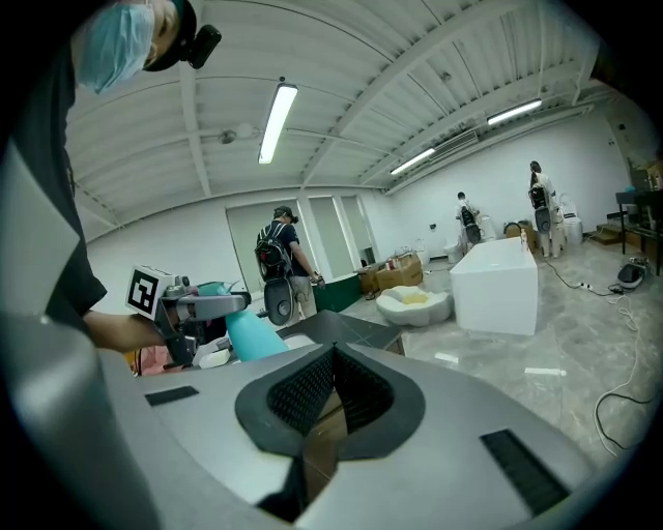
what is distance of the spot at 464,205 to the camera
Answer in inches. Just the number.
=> 110.4
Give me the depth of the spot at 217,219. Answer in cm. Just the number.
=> 247.1
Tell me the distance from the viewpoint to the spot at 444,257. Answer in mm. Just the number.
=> 4109
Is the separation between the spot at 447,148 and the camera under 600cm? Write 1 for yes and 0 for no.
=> 1
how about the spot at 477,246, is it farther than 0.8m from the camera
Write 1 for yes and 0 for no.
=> 1
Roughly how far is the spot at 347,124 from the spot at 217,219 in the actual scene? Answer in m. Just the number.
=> 2.729
